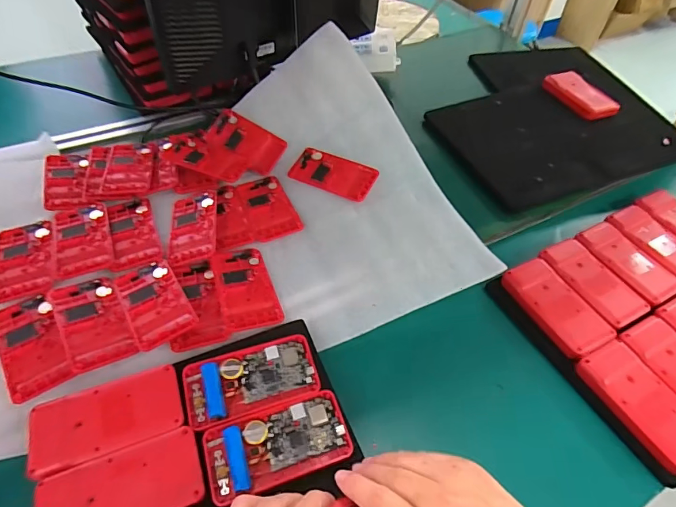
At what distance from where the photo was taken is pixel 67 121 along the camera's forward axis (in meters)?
1.12

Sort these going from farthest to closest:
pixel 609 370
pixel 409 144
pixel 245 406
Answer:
pixel 409 144, pixel 609 370, pixel 245 406

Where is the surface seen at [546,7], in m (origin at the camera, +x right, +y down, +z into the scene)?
(1.054, -1.243, 2.138)

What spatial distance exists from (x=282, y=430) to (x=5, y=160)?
1.817 ft

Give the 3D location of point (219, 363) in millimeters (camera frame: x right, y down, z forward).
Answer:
(-115, 107, 411)

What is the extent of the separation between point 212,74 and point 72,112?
30.04 inches

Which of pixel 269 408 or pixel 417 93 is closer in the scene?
pixel 269 408

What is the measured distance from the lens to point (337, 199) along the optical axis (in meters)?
0.57

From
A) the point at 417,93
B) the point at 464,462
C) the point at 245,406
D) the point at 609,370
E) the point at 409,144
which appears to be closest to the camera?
the point at 464,462

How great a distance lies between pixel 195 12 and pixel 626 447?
0.68 meters

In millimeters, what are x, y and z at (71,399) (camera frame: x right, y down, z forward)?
(-235, 128, 371)

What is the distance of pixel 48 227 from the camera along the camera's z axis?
0.53 m

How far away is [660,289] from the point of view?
1.619 ft

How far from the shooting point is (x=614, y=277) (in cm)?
50.2

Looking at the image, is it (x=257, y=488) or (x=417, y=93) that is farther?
(x=417, y=93)

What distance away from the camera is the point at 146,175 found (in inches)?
23.23

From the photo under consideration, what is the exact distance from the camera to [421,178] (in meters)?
0.57

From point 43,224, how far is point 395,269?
0.44 meters

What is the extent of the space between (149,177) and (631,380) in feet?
2.05

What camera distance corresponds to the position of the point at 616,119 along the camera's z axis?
0.68 metres

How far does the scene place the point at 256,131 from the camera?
24.98 inches

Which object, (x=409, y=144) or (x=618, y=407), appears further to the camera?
(x=409, y=144)

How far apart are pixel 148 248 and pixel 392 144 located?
352mm
